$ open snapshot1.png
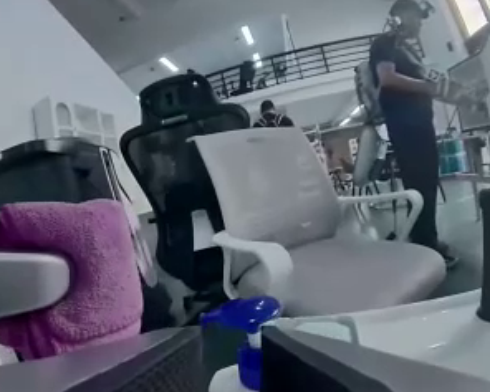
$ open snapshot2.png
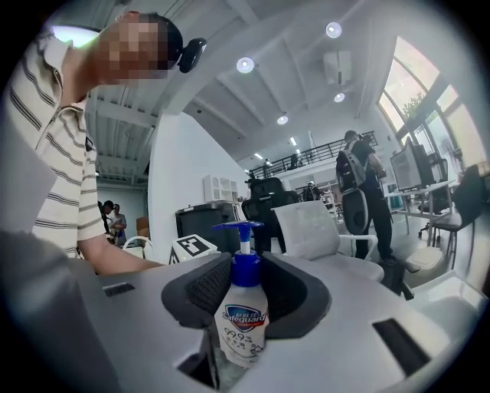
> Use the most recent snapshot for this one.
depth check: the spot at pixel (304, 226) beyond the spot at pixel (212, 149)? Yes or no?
No.
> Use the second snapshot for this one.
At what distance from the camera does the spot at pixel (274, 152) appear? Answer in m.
Around 6.002 meters.
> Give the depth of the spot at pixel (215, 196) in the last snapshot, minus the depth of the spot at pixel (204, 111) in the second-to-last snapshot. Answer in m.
1.658 meters.
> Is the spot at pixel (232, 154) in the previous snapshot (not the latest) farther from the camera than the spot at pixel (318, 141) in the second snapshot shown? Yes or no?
No.
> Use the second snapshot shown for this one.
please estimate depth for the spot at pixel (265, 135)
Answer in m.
Around 5.566 meters.
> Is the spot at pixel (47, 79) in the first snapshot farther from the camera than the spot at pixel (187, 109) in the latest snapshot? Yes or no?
No.
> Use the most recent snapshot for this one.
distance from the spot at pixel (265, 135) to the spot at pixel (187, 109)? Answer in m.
Around 3.879 meters.
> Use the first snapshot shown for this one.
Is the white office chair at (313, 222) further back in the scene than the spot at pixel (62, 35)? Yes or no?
No.
